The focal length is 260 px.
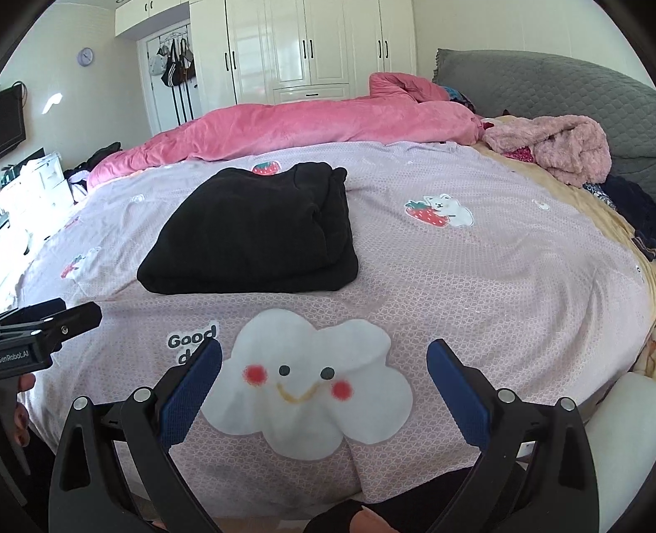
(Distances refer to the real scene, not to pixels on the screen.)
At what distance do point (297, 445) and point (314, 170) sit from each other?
295 mm

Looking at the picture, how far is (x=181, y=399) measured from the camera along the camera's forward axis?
0.219 ft

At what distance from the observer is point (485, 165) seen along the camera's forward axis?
478mm

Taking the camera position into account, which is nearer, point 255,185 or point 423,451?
point 423,451

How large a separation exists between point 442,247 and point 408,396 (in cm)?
16.6

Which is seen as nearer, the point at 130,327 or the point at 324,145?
the point at 130,327

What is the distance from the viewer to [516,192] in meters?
0.341

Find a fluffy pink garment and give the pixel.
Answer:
[555,143]

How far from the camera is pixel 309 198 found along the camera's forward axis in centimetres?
23.4

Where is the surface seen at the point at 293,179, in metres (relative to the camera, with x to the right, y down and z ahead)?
(-0.041, -0.105, 0.295)

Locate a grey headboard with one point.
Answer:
(555, 85)

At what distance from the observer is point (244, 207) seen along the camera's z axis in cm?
21.5

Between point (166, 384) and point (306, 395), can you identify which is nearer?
point (166, 384)

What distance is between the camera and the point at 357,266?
0.208 m

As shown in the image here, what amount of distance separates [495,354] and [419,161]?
0.433 m

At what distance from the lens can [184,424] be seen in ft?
0.212

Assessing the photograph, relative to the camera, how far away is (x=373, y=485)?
0.318ft

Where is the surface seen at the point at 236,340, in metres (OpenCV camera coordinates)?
(-0.067, 0.054, 0.171)

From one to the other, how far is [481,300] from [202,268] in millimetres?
224
